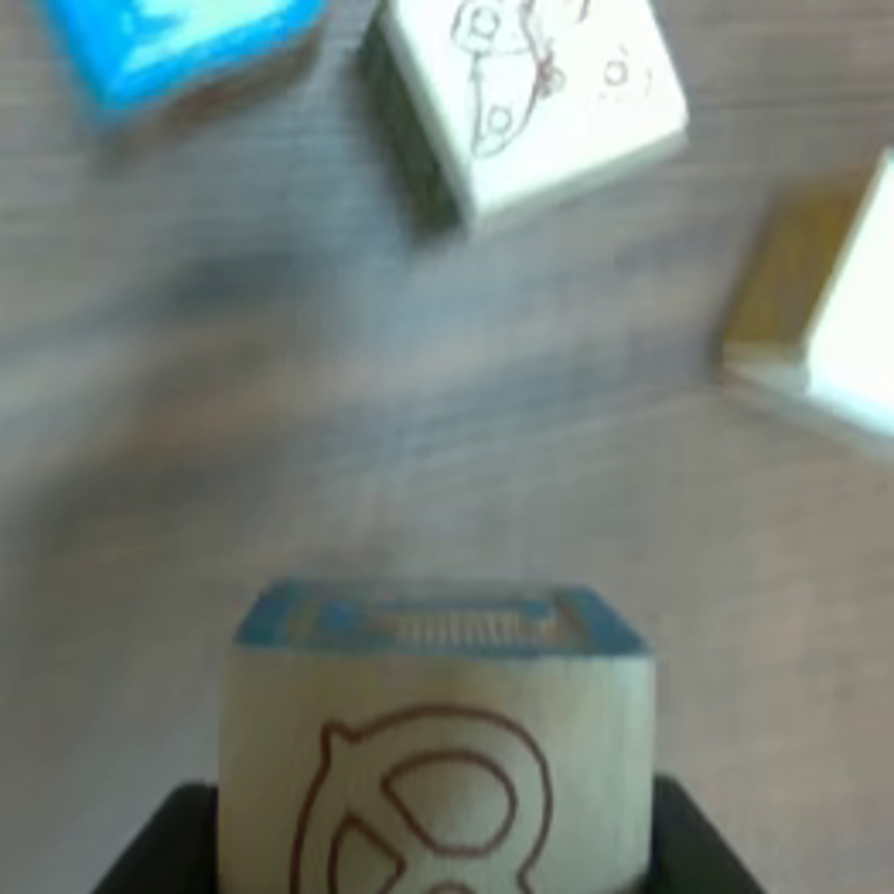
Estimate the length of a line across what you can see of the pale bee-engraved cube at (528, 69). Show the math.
True size ≈ 3.2 cm
Edge pixels: (417, 114), (654, 19)
Size in the image = √((654 - 417)² + (114 - 19)²) = 255 px
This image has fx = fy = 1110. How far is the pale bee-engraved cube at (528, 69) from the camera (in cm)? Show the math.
Depth = focal length · true size / size in the image = 1110 · 3.2 / 255 = 13.9 cm
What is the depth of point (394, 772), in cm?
7.2
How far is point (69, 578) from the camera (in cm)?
16.3
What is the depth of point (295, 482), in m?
0.17
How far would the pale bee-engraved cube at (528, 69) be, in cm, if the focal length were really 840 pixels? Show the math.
Depth = focal length · true size / size in the image = 840 · 3.2 / 255 = 10.5 cm
